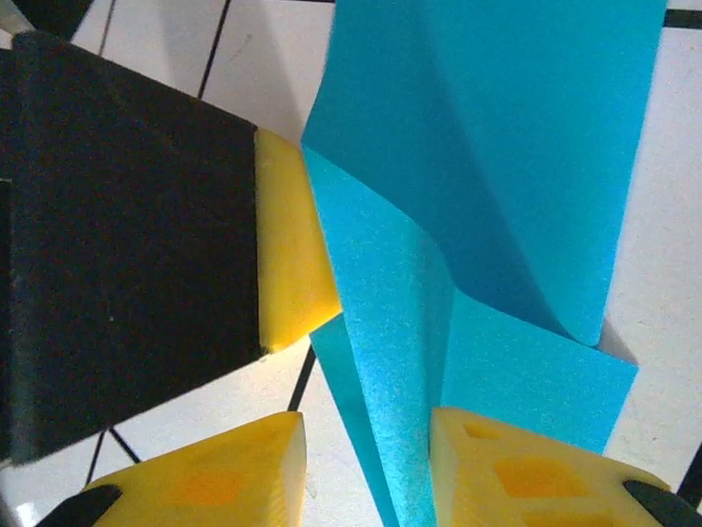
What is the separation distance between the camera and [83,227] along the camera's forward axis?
0.195 feet

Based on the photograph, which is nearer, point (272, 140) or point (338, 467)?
point (272, 140)

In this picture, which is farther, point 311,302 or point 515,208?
point 515,208

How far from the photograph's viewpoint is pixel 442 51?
5.15 inches

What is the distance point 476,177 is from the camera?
12.4 cm

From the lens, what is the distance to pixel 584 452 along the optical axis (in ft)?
0.233

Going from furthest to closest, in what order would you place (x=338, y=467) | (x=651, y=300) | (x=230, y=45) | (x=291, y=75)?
(x=230, y=45)
(x=291, y=75)
(x=338, y=467)
(x=651, y=300)

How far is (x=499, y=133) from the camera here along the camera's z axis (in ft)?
0.397

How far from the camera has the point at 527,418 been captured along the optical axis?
111 mm

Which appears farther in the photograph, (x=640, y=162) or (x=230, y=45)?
(x=230, y=45)

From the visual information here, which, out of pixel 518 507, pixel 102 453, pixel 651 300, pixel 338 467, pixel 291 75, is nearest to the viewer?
pixel 518 507

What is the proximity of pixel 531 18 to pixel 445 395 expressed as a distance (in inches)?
3.83

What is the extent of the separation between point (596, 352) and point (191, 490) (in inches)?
3.42

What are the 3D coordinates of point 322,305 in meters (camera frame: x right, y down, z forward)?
(-0.005, 0.007, 0.080)

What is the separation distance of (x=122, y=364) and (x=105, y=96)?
0.036 metres

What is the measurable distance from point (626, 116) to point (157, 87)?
98 mm

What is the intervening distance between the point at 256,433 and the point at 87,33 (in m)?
0.278

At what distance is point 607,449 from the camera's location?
0.104m

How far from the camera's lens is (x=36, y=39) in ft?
0.199

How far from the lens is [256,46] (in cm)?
18.1

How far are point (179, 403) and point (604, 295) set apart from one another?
0.525 ft

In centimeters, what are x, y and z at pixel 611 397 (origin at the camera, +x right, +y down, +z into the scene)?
(5.7, 2.9, 10.3)

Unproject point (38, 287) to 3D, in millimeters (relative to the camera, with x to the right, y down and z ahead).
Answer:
(-37, 3, 56)
